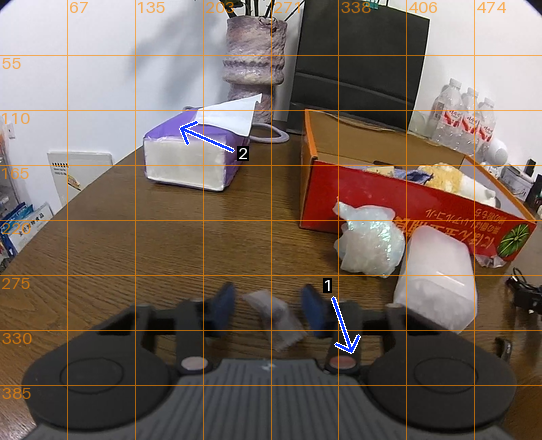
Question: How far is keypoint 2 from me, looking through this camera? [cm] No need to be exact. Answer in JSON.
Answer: {"estimate_cm": 24}

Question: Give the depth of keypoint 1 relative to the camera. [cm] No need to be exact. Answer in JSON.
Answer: {"estimate_cm": 7}

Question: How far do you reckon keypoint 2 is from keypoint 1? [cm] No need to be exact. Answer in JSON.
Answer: {"estimate_cm": 26}

